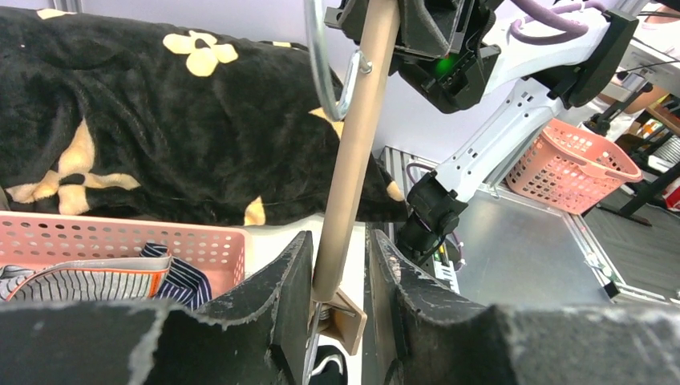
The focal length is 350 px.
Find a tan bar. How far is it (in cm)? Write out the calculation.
Location: (381, 24)
Edge pixels: (339, 147), (370, 153)
Apparent span = √((370 - 339)² + (153 - 147)²) = 32 px
Real span ≈ 1.2 cm
Depth = focal length × real span / apparent span = 350 × 1.2 / 32 = 13.1 cm
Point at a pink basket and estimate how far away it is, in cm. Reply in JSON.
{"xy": [574, 166], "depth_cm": 82.9}
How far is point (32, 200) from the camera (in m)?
0.387
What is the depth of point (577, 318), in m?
0.034
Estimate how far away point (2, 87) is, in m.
0.344
